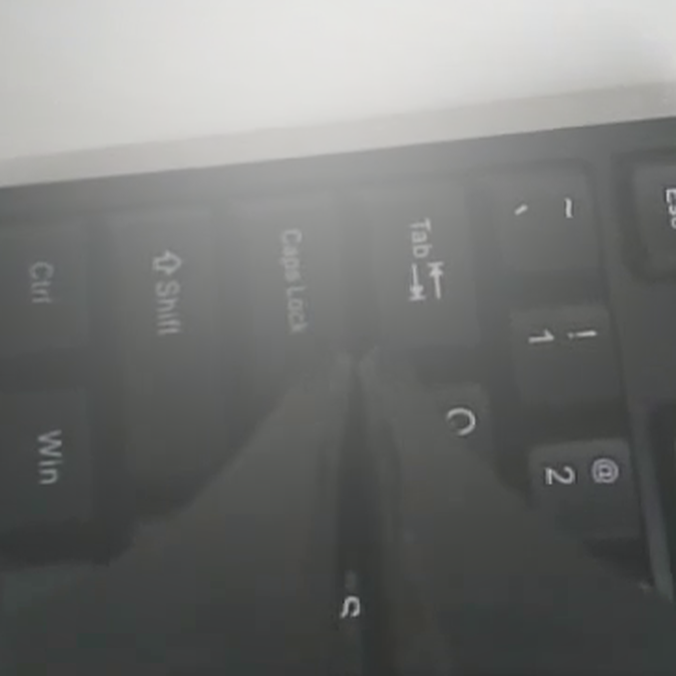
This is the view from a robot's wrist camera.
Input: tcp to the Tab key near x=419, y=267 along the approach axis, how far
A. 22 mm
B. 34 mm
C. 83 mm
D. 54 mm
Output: A. 22 mm
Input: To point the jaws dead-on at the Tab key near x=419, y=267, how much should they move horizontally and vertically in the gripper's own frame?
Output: right: 10 mm; up: 18 mm
